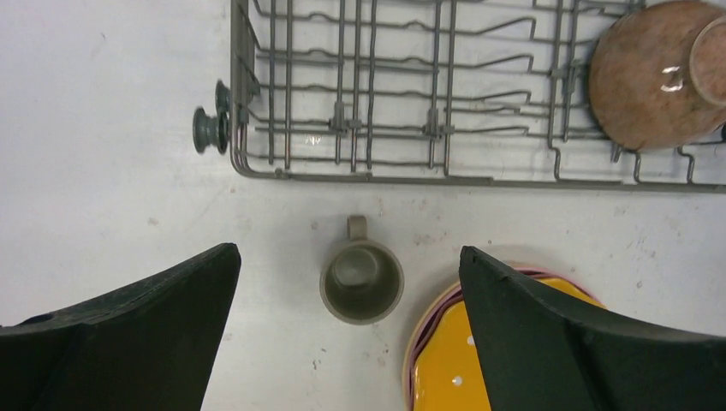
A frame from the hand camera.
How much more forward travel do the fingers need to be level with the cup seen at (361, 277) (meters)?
approximately 0.083 m
